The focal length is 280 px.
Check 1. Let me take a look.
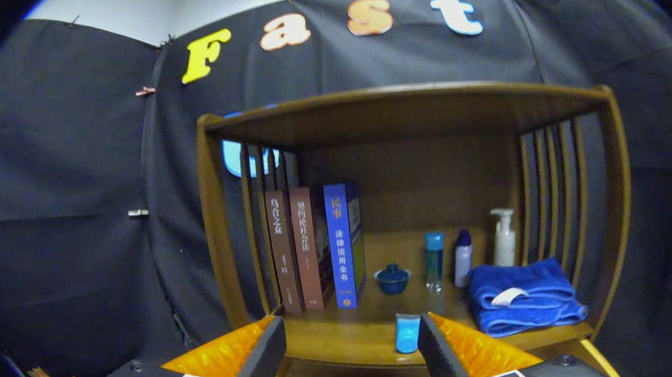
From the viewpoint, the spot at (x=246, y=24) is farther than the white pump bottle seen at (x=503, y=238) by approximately 65.7 centimetres.
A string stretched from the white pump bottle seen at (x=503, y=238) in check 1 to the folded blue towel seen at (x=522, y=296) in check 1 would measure 19.3 centimetres.
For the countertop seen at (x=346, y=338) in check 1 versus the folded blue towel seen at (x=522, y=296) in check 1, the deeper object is the countertop.
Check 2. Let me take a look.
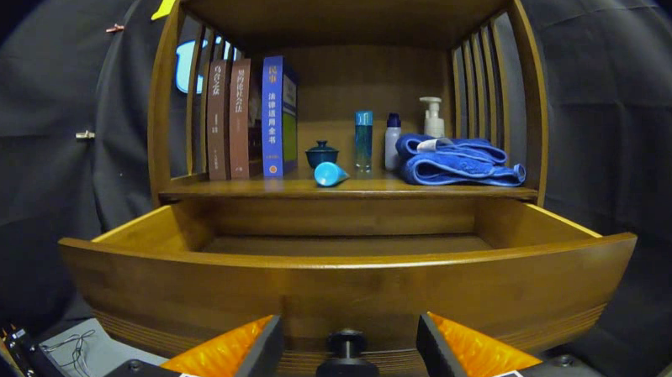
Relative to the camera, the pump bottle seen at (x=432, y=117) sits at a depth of 54.3 centimetres.
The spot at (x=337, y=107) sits 64.4 centimetres from the camera.
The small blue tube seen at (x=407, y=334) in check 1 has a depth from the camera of 32.1 centimetres.
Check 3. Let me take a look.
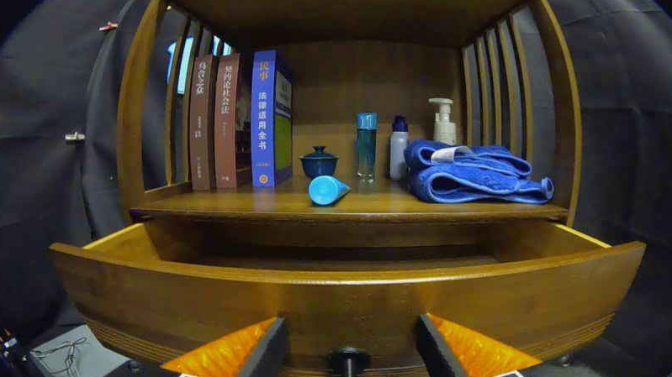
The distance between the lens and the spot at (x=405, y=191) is 38.4 centimetres.
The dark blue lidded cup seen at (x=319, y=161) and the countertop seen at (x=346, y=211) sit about 23.2 centimetres from each other.
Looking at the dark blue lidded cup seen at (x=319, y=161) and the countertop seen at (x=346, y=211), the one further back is the dark blue lidded cup.
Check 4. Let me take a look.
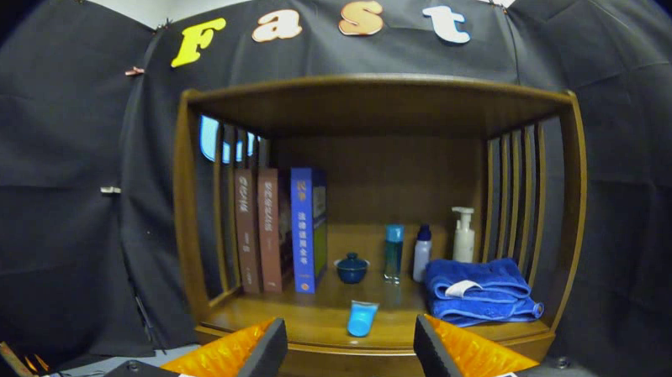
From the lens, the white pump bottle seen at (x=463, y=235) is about 51.9 centimetres away.
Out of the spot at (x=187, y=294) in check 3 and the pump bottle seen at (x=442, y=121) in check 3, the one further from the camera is the pump bottle seen at (x=442, y=121) in check 3.
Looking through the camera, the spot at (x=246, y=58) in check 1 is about 109.2 centimetres away.
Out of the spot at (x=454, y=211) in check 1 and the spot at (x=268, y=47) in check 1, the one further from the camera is the spot at (x=268, y=47) in check 1.
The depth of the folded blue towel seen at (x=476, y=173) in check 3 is 28.8 centimetres.
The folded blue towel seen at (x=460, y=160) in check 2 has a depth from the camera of 35.0 centimetres.
